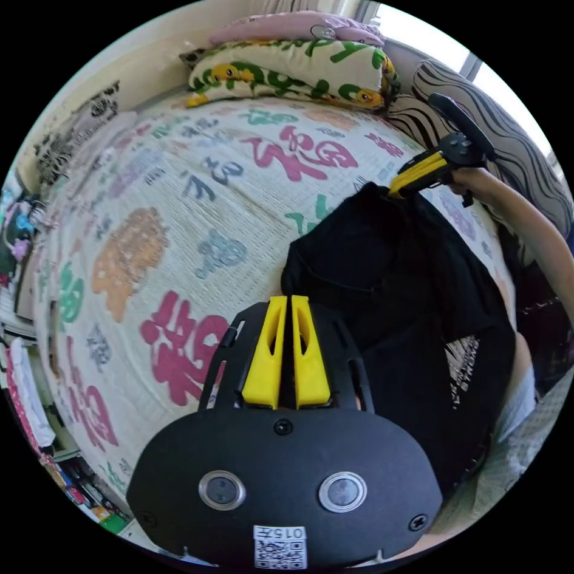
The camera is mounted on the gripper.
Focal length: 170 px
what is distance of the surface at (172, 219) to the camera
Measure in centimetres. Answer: About 22.7 cm.
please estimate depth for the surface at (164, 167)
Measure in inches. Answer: The depth is 10.3 in.
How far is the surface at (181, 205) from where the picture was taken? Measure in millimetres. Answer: The camera is 235 mm from the surface at (181, 205).
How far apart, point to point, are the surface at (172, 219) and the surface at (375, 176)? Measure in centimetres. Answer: I get 39.7 cm.
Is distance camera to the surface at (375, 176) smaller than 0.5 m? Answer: yes
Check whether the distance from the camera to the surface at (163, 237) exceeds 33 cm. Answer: no
